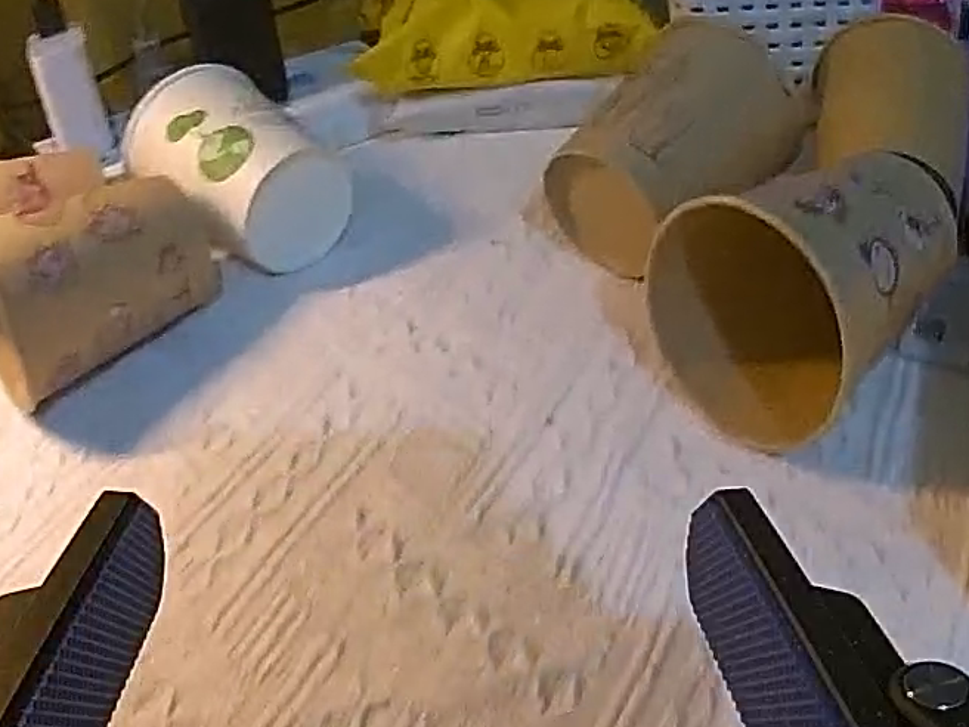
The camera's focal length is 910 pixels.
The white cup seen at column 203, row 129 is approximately forty-nine millimetres in width.
